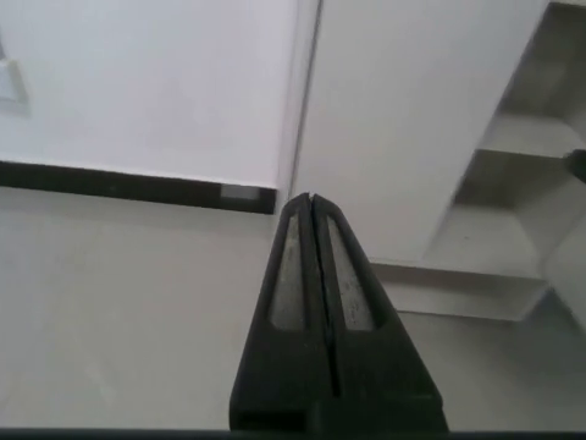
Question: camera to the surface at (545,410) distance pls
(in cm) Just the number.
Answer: 68

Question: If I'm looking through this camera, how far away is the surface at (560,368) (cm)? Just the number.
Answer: 75

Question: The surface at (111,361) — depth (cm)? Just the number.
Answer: 62

